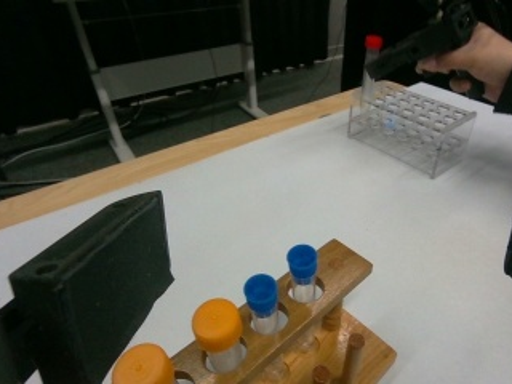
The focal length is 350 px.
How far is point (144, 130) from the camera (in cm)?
186.9
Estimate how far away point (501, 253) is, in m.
0.354
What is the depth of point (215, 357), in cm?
15.9
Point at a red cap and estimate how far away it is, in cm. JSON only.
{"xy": [373, 40], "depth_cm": 45.6}
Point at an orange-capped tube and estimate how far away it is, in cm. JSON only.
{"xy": [215, 324], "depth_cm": 14.9}
